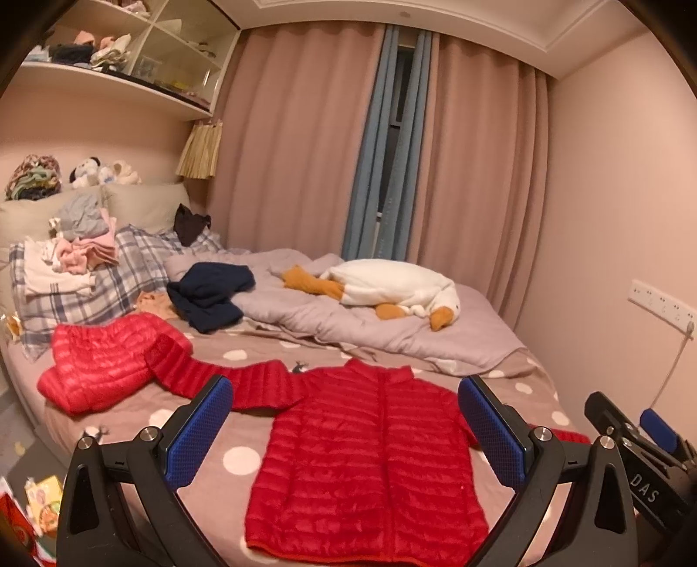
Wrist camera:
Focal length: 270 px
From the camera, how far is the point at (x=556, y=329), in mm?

1198 millimeters.

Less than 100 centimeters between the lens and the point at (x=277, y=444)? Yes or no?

Yes.

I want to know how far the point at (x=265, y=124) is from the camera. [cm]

147.8 centimeters.

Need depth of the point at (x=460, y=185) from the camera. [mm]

1447 millimeters.

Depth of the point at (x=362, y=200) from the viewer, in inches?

61.1 inches.

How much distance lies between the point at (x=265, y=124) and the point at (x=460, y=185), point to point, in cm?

133.1 centimeters.

